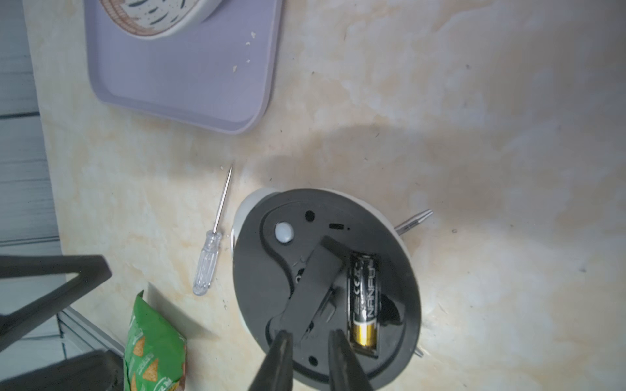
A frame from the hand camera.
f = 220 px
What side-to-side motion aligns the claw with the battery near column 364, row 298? right: 3 cm
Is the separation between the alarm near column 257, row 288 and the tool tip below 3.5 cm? no
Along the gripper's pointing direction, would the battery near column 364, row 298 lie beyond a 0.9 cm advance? yes
